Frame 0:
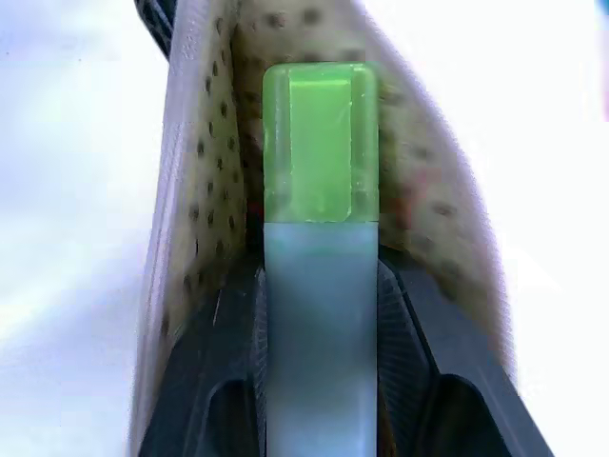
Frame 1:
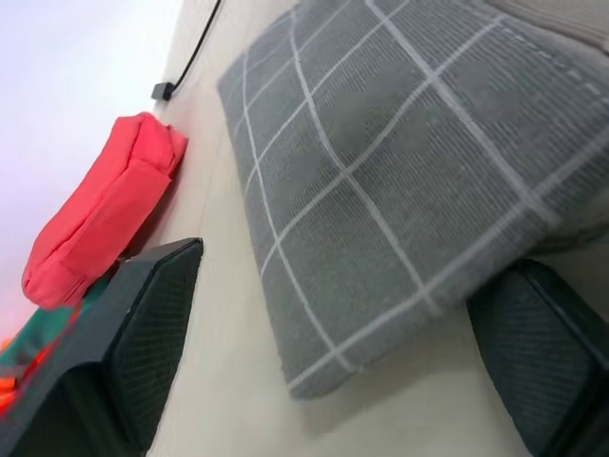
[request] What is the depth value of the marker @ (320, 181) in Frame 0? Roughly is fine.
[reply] Around 80 millimeters.
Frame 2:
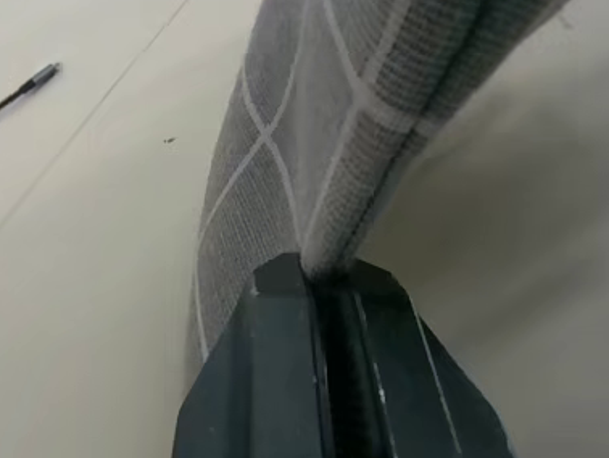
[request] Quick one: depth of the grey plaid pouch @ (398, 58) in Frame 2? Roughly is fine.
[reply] About 62 millimeters from the camera.
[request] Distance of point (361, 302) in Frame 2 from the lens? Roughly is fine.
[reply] 72 millimeters from the camera.
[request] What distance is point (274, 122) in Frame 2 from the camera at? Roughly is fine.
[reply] It's roughly 122 millimeters from the lens.
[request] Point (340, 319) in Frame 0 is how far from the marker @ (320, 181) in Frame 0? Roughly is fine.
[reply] Roughly 30 millimeters.
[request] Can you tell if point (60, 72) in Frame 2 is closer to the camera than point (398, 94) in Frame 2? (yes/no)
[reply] no
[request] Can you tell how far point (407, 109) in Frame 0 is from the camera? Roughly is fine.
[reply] Around 81 millimeters.
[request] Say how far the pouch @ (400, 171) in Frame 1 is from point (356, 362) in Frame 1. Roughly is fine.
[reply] Best guess: 48 millimeters.
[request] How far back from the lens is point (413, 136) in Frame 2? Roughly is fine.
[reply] Looks like 66 millimeters.
